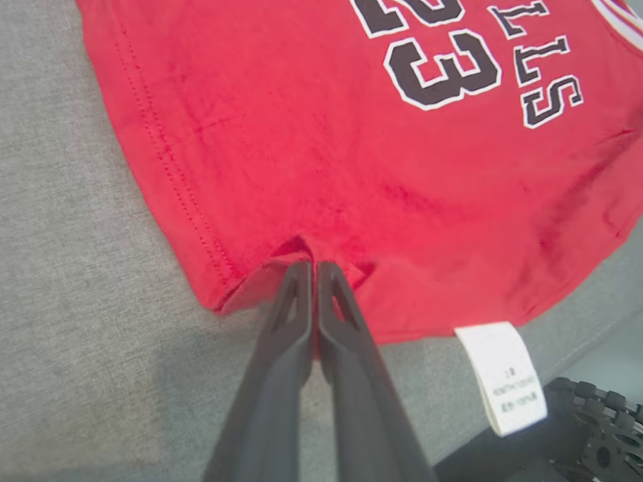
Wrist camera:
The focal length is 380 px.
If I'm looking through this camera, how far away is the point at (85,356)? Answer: 13.8 centimetres.
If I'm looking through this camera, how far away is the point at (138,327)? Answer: 14.5 centimetres.
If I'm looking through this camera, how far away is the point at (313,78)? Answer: 18.3 centimetres.
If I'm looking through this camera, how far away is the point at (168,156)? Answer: 15.3 centimetres.
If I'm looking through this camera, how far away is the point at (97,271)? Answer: 14.3 centimetres.
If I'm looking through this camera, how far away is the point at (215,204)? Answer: 15.7 centimetres.
